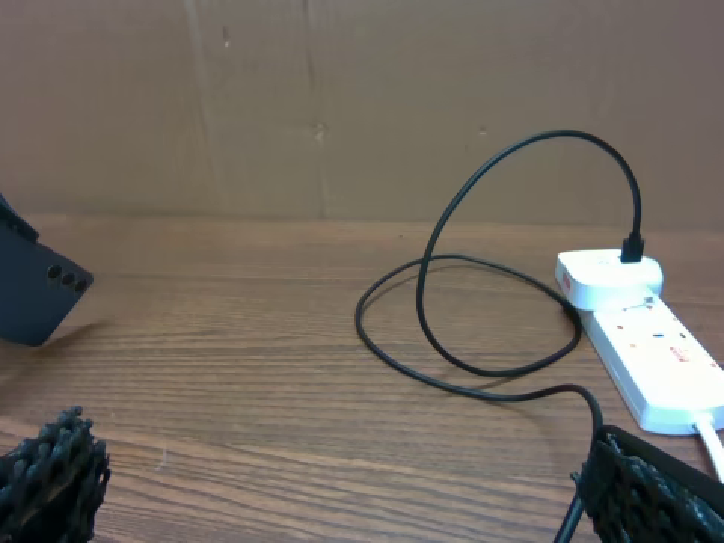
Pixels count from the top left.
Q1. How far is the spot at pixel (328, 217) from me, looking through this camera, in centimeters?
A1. That's 64.2 cm.

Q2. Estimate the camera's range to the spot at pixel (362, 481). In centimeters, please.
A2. Looks like 28.8 cm.

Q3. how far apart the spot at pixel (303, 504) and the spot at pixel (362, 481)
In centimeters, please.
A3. Estimated: 3.6 cm.

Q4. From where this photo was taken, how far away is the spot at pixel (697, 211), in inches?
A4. Maybe 21.8 in.

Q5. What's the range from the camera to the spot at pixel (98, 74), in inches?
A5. About 24.0 in from the camera.

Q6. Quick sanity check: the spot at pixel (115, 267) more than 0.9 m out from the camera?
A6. no

